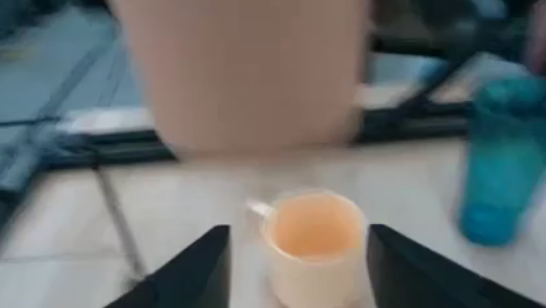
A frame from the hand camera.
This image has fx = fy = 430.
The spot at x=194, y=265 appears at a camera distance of 3.1 inches.
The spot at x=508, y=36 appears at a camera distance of 20.2 inches.
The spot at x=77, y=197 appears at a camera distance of 22.1 inches.
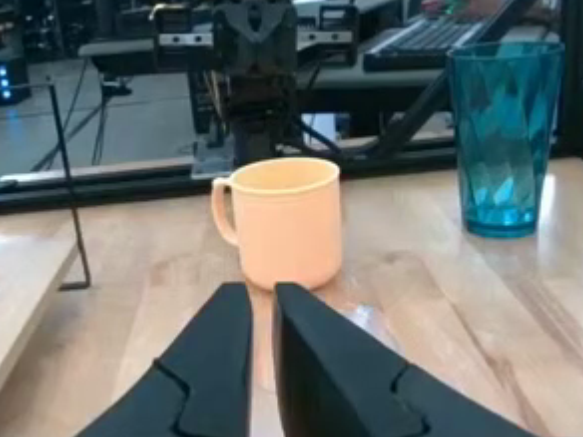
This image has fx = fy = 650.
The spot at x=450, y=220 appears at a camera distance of 24.7 inches.
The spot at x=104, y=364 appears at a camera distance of 17.1 inches.
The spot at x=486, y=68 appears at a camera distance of 20.9 inches.
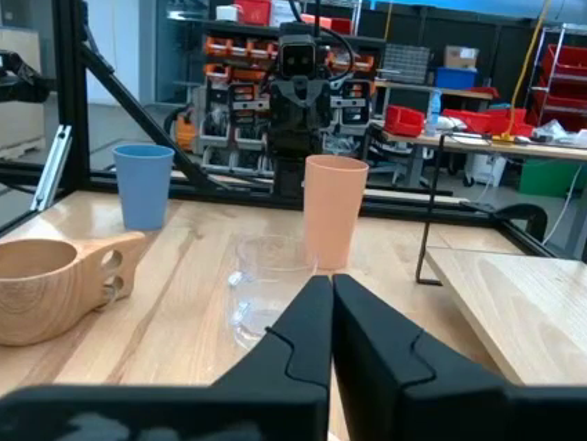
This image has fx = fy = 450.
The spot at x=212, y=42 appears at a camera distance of 91.0 inches.
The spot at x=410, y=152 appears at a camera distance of 103.1 inches.
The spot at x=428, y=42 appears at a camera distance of 170.1 inches.
